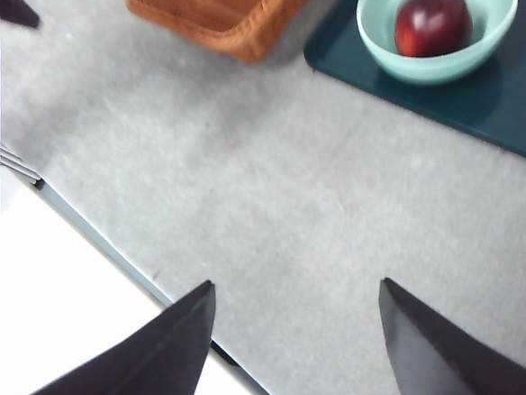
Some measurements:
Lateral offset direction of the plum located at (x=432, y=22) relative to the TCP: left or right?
right
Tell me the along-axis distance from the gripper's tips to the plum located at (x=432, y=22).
about 23.8 centimeters
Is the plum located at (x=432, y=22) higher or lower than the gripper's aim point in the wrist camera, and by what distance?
up by 8.3 centimeters
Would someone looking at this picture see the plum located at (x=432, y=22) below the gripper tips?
no
